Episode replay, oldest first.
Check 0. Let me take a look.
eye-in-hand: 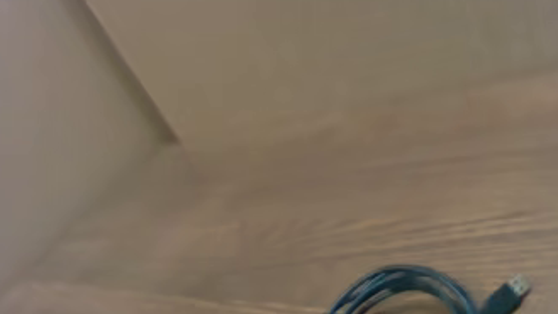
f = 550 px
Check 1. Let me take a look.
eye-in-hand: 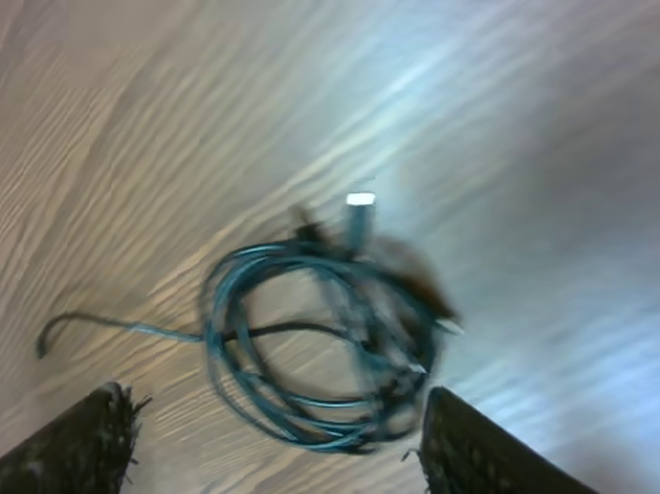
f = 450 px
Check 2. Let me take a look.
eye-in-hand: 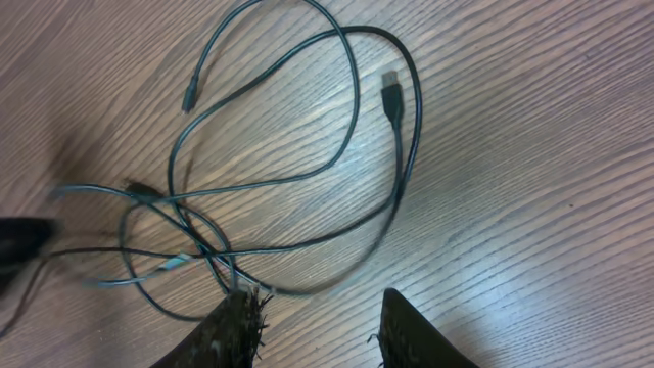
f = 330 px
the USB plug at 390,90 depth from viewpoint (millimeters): 284
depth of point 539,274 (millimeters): 294
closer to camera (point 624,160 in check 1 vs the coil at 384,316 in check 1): point 624,160 in check 1
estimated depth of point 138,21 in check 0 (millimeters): 1006
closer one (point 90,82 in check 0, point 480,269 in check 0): point 480,269 in check 0
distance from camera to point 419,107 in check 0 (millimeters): 714
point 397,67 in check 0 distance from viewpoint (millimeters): 750
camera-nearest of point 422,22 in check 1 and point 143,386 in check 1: point 422,22 in check 1
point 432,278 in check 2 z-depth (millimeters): 314
